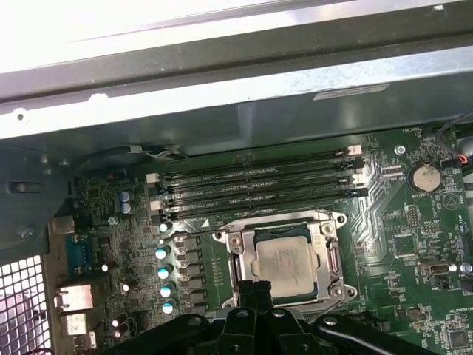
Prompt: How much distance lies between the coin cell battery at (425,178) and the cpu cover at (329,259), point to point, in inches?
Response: 3.7 inches

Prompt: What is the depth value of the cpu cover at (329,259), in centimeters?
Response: 21.6 centimeters

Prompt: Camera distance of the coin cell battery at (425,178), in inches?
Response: 8.5 inches

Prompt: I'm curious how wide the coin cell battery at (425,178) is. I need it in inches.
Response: 0.8 inches

